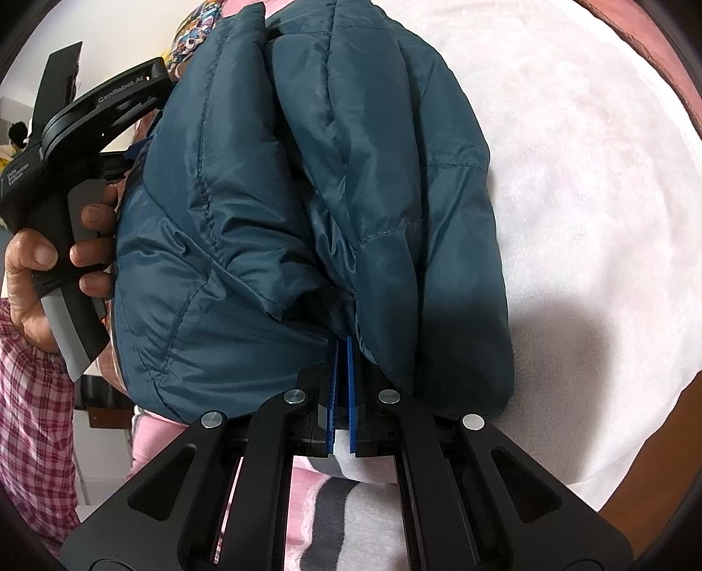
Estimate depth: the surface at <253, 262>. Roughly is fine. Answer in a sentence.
The surface at <253, 262> is at a depth of 11 cm.
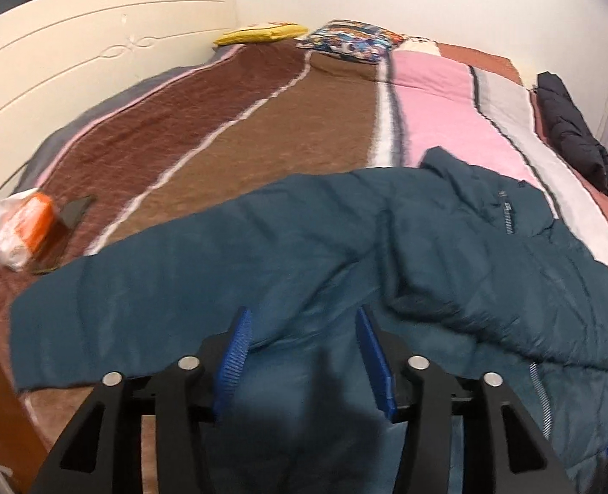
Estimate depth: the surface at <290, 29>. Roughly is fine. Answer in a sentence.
The surface at <290, 29> is at a depth of 95 cm.
